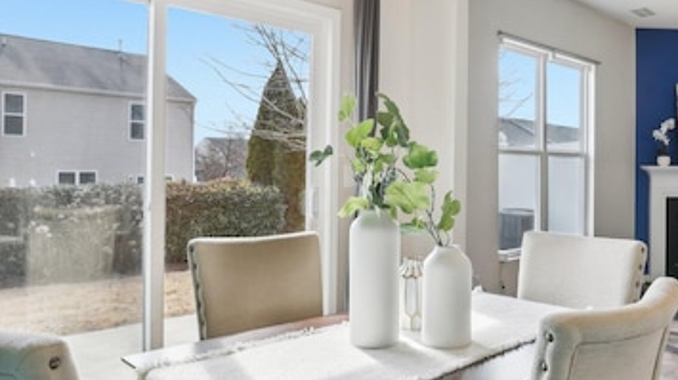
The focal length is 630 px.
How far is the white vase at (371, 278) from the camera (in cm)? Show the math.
Edge pixels: (374, 209), (374, 349)
True span ~ 38.3 cm
Apparent span = 349 - 209 = 140 px
Distance = focal length * true span / apparent span = 630 * 38.3 / 140 = 172.3 cm
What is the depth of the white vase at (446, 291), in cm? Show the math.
Edge pixels: (446, 245), (446, 350)
True span ~ 28.7 cm
Apparent span = 350 - 245 = 105 px
Distance = focal length * true span / apparent span = 630 * 28.7 / 105 = 172.2 cm
